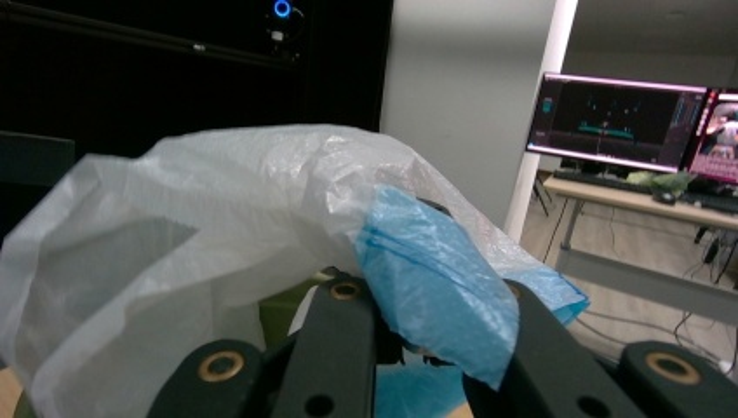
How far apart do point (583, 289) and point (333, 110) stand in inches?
72.39

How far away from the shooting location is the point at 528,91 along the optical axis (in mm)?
1658

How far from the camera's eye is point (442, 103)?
6.045ft

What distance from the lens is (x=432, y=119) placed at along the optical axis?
1880 mm

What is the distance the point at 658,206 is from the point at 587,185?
27.9 cm

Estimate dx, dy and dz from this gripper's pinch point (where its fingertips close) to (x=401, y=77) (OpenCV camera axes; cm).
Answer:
(16.3, -67.8, 180.3)

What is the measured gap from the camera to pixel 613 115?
5.264 feet

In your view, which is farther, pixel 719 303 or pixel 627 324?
pixel 627 324

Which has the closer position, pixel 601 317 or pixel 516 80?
pixel 516 80

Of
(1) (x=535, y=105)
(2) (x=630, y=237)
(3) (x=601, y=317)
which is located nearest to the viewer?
(1) (x=535, y=105)

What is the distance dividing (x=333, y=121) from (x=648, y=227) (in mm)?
3787

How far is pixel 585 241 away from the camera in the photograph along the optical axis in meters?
3.19

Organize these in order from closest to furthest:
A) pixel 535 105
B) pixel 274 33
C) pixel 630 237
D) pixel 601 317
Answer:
pixel 274 33 < pixel 535 105 < pixel 601 317 < pixel 630 237

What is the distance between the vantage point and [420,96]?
188.8cm

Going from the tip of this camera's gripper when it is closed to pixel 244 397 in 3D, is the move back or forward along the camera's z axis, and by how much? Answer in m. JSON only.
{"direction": "back", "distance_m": 0.057}

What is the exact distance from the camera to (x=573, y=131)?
1674mm

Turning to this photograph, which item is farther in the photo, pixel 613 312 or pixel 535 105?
pixel 613 312

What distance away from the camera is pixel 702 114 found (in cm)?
148.2

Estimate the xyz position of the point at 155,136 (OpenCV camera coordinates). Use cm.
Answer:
(-70.3, -24.2, 124.9)

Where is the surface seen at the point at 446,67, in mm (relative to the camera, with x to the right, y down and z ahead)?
(377, -680, 1798)

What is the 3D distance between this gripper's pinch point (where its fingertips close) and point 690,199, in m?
1.71

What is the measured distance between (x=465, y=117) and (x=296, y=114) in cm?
79.7

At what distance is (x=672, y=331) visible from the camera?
1.92 meters

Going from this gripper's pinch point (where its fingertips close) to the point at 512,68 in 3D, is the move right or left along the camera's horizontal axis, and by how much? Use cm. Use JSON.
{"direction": "right", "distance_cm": 63.5}

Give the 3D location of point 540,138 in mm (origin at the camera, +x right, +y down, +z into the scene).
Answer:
(798, -328, 1735)

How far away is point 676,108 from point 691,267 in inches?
79.32

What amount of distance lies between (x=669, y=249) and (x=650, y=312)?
60.31 inches
